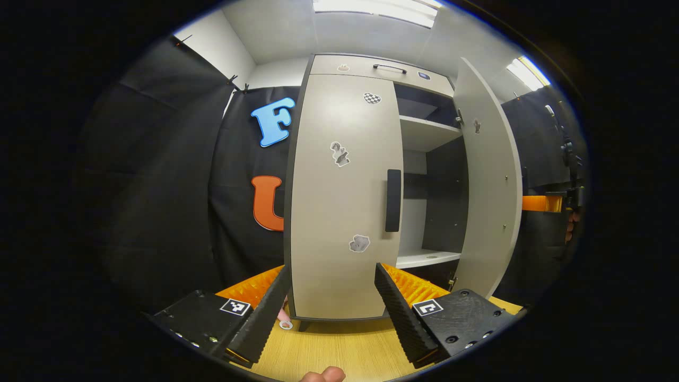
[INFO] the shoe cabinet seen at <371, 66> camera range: 15.1 inches
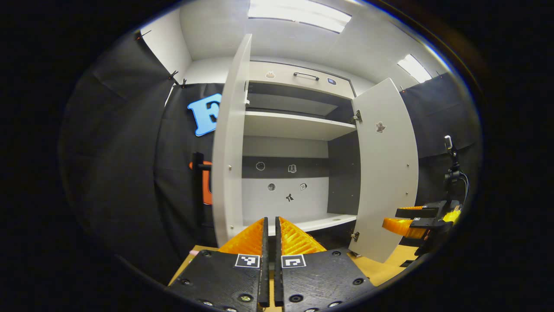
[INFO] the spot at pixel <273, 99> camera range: 20.2 inches
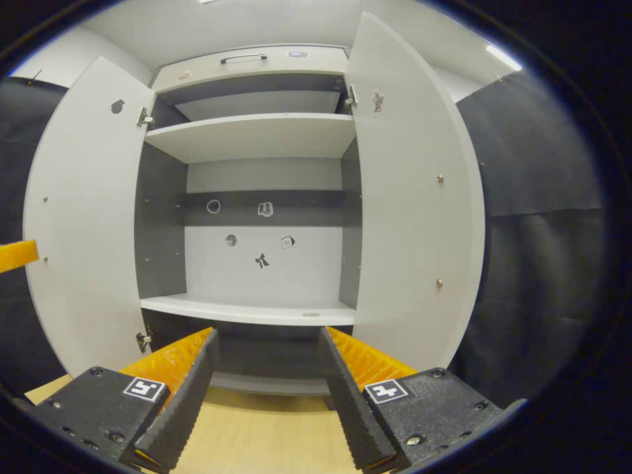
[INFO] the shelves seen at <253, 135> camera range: 17.8 inches
